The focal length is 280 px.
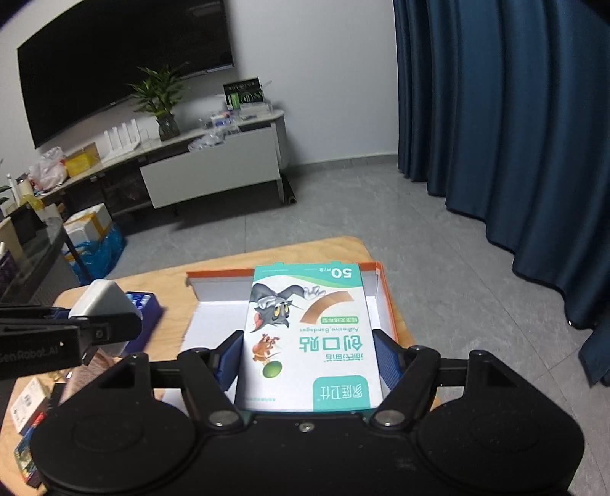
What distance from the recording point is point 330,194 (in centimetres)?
141.9

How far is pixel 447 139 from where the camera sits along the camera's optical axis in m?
1.100

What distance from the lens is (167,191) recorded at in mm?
1101

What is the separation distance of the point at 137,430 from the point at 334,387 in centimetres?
8.2

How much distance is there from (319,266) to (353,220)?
1.070 meters

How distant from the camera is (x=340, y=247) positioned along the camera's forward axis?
0.406m

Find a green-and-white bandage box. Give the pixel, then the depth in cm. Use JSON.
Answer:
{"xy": [305, 324], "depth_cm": 13.5}

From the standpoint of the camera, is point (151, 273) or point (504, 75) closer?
point (151, 273)

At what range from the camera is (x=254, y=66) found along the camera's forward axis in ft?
3.926

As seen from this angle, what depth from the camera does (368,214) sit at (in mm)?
1229

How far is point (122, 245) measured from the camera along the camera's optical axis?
123.1 centimetres

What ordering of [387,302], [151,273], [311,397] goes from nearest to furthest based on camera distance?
[311,397], [387,302], [151,273]

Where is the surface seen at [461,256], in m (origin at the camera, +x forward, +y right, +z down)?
(0.935, 0.563, -0.041)

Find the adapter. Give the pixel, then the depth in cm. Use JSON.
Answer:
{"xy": [103, 300], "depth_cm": 14.0}

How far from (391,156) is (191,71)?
1.270 meters

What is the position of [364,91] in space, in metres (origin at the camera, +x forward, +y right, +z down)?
(1.353, 0.319, -0.992)

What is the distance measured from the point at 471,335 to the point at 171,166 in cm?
124.3

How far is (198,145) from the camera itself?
105.3 cm

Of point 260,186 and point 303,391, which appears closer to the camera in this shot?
point 303,391
